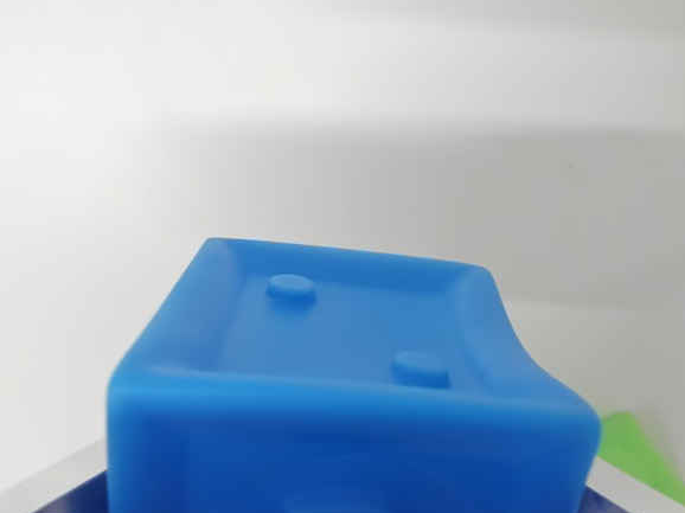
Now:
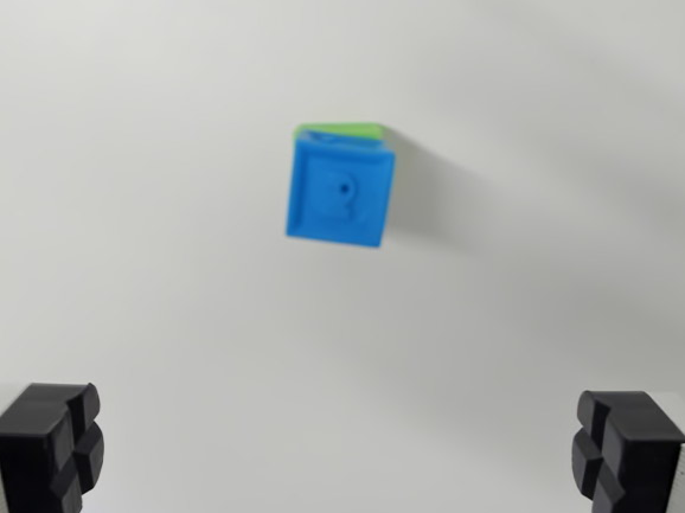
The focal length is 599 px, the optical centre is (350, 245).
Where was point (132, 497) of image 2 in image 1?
out of view
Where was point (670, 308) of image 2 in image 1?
out of view
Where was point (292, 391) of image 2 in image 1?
out of view
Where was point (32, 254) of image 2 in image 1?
out of view
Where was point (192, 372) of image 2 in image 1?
out of view
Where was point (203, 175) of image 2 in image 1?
out of view
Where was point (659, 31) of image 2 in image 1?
out of view
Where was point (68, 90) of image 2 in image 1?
out of view
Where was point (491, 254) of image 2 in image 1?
out of view
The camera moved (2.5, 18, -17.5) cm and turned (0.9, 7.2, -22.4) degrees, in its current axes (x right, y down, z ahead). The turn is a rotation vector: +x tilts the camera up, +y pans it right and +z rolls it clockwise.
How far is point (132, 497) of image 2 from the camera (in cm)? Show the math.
In image 1: out of view, so can't triangulate
Depth ≈ 48.6 cm
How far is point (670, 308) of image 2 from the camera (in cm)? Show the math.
In image 1: out of view, so can't triangulate
Depth ≈ 44.6 cm
